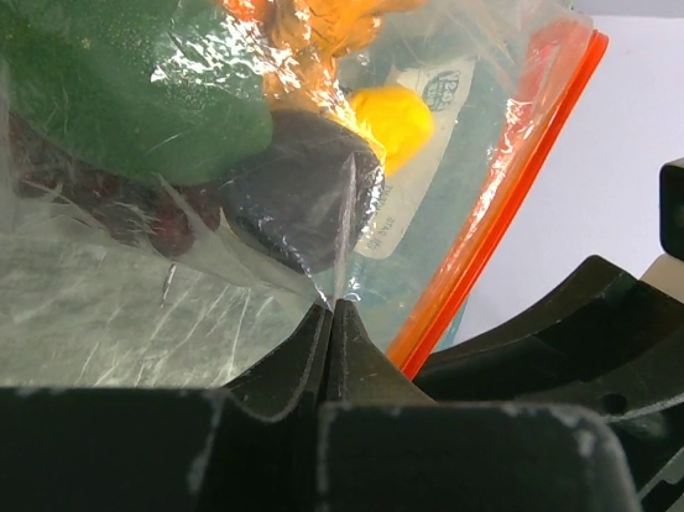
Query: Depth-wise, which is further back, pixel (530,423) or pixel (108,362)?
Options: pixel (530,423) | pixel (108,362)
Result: pixel (108,362)
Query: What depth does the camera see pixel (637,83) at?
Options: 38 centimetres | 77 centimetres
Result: 77 centimetres
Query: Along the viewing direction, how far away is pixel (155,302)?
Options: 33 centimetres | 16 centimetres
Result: 33 centimetres
